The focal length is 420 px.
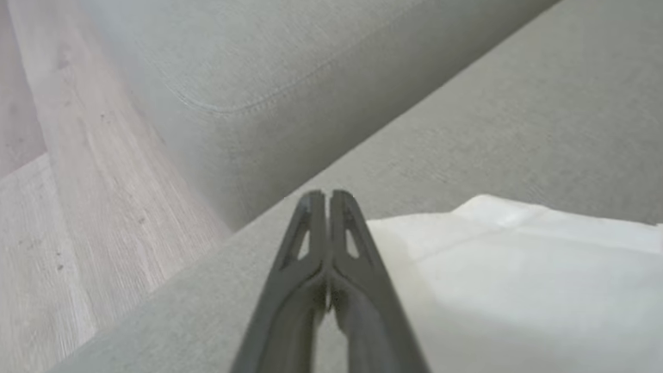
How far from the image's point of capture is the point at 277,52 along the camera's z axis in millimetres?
410

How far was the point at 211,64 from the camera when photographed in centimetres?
42.0

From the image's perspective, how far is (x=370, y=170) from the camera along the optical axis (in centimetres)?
29.2

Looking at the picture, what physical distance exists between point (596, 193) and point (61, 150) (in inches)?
40.25

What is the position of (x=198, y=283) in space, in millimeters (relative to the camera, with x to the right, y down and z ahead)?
(-86, 62, 272)

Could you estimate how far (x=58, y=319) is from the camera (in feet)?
2.23

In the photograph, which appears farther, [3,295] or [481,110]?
[3,295]

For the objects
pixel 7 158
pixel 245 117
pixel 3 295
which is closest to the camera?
pixel 245 117

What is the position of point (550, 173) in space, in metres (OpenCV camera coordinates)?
(0.127, -0.008, 0.244)

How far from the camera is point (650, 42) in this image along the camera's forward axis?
0.29 meters

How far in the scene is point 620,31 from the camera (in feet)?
1.01

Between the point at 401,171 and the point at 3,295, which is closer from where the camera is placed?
the point at 401,171

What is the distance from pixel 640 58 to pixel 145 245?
0.72 meters

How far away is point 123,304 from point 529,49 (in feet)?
2.19

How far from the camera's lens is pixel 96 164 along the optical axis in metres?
0.87

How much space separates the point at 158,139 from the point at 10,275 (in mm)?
366

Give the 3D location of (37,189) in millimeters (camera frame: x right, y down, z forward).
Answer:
(-620, 5, 864)

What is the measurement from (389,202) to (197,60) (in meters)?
0.28

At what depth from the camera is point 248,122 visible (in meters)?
0.40

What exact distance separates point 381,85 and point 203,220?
17.20 inches

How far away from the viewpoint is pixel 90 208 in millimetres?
803

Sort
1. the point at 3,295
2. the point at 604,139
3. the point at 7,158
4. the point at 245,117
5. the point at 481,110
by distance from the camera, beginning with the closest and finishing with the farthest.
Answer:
1. the point at 604,139
2. the point at 481,110
3. the point at 245,117
4. the point at 3,295
5. the point at 7,158

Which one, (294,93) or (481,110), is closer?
(481,110)
